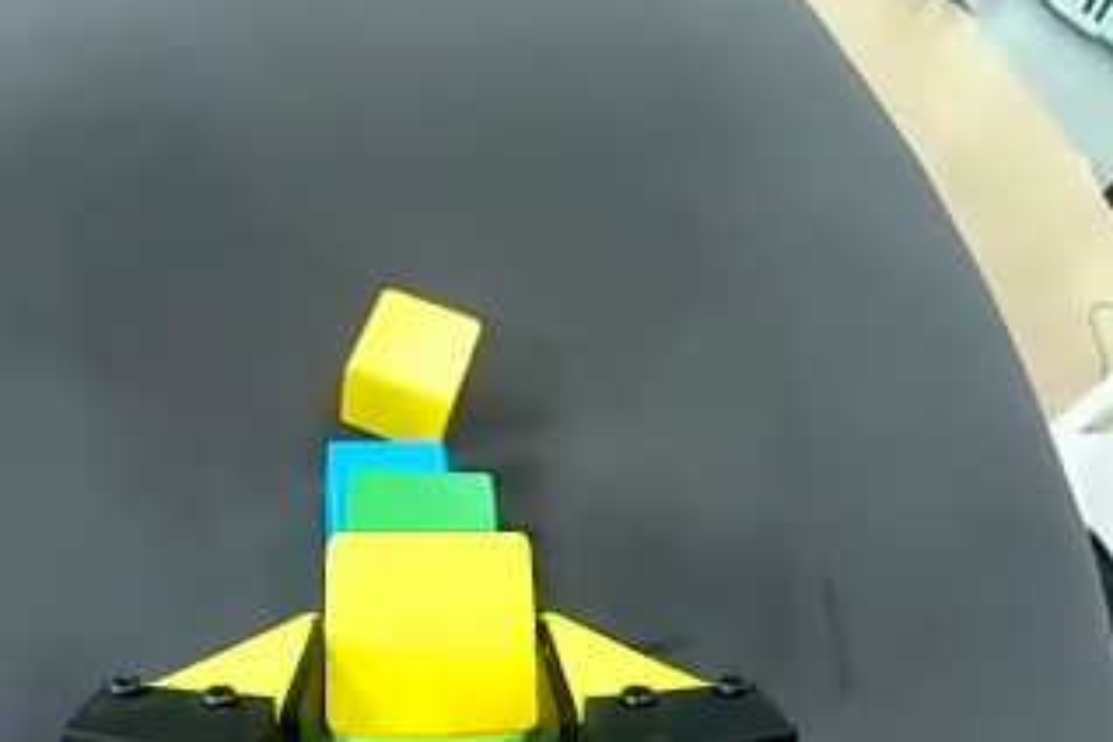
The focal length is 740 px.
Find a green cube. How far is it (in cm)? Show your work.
Position in the image: (390, 502)
Edge pixels: (348, 500), (491, 500)
Span in pixels = 491 - 348 = 143 px
Actual span ≈ 2.9 cm
Distance = focal length · actual span / span in pixels = 740 · 2.9 / 143 = 15.0 cm
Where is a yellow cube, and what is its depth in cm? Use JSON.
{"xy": [428, 610], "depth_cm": 10.1}
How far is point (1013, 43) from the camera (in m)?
2.767
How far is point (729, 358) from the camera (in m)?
0.262
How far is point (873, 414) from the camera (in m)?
0.262
